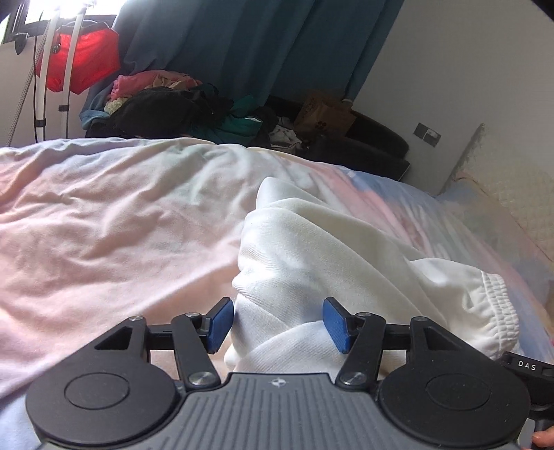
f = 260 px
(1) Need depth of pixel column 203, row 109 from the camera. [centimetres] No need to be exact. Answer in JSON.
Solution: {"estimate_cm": 80}
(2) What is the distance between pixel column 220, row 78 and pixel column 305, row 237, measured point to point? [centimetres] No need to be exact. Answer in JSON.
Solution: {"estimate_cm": 132}
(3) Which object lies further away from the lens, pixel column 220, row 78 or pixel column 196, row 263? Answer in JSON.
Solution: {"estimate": "pixel column 220, row 78"}
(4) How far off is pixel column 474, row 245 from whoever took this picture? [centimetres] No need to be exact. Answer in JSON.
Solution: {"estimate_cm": 54}
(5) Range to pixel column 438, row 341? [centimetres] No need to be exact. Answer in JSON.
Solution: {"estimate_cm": 8}
